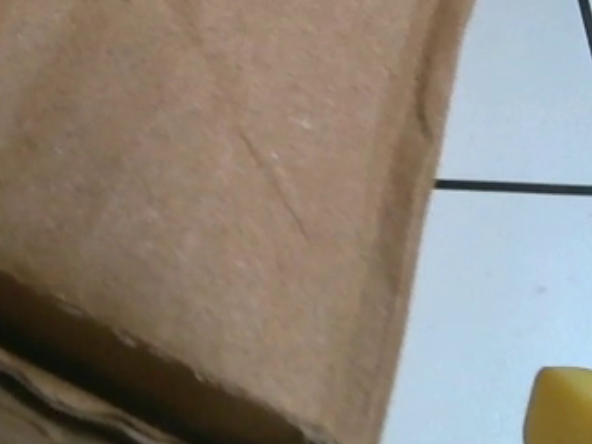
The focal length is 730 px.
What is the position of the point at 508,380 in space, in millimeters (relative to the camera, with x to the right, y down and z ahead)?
(58, 43, 217)

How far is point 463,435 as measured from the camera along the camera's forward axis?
0.210 meters

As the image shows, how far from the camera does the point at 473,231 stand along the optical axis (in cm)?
23.9

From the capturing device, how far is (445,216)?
0.791 feet

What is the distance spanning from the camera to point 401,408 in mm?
213

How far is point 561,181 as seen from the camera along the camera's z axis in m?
0.247

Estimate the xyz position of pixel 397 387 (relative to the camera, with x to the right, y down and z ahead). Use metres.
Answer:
(0.028, 0.046, 0.216)

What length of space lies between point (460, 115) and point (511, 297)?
0.068 metres

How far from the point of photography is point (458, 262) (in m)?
0.233

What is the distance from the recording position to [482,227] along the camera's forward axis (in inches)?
9.42

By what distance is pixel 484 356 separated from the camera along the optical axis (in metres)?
0.220

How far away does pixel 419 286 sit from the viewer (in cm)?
23.0

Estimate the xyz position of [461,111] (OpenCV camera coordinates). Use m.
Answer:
(0.057, -0.039, 0.260)
